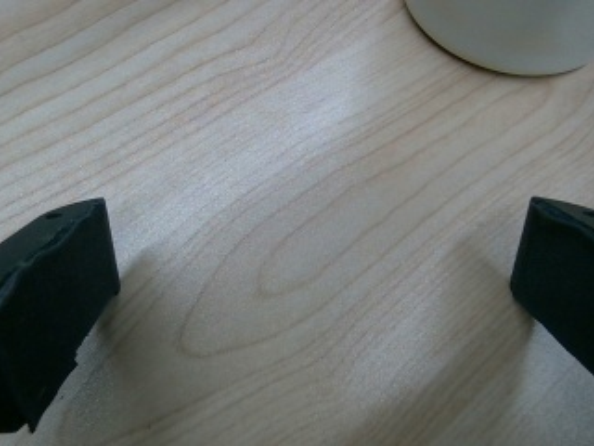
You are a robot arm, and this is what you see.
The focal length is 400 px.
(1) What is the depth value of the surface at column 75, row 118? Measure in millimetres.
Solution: around 113 mm
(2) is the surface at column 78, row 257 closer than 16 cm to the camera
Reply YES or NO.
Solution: YES
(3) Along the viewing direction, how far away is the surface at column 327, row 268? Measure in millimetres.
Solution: around 100 mm
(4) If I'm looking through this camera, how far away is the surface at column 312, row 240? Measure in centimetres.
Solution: around 10.3 cm
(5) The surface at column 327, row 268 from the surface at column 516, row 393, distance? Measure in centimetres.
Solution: around 5.1 cm
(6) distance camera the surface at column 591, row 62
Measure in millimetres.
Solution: around 123 mm
